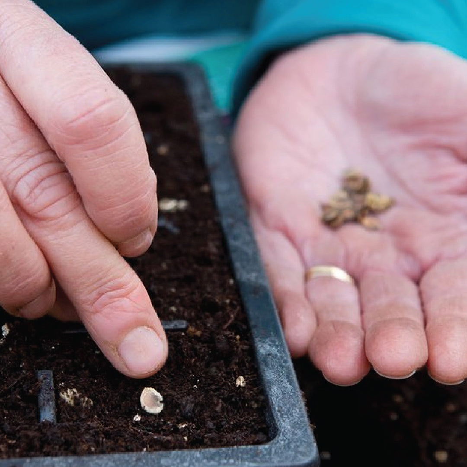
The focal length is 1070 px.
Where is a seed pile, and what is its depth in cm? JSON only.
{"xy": [355, 203], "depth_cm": 42.7}
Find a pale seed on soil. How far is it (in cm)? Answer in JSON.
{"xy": [151, 401], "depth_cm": 31.6}
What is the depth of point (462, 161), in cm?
42.3
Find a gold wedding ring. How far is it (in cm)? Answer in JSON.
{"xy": [328, 273], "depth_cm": 39.1}
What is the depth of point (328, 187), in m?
0.444
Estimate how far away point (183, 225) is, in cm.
40.0
